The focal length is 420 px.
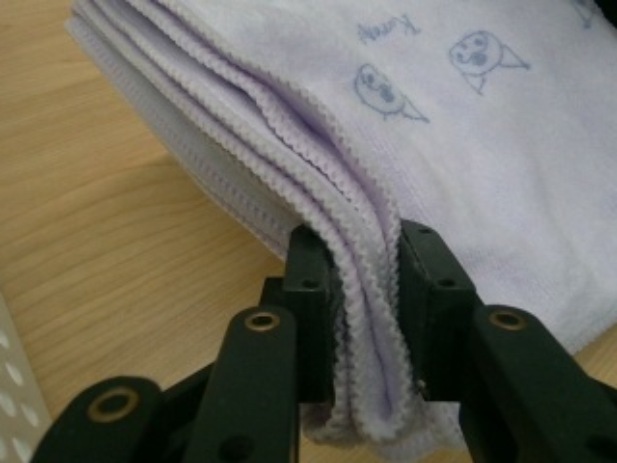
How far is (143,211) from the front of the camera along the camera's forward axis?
200 millimetres

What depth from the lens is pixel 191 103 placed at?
0.312 feet

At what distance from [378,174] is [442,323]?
35 mm

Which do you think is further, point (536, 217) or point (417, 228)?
point (536, 217)

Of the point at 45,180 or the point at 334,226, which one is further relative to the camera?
the point at 45,180

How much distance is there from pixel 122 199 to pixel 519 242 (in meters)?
0.173

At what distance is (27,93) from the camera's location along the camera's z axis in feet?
0.774

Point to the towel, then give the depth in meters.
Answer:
(450,145), 0.131 meters

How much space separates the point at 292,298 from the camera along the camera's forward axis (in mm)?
74

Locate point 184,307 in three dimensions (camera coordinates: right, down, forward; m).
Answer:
(-0.052, 0.032, 0.177)

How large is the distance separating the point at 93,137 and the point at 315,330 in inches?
7.78

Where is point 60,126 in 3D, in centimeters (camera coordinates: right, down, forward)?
(-13.2, -5.6, 22.4)

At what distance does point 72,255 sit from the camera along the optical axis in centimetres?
18.5

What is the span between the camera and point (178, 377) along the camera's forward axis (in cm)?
16.2

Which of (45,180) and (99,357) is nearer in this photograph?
(99,357)

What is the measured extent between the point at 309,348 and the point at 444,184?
0.069 metres

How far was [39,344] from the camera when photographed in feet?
0.538

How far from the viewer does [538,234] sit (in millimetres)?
127
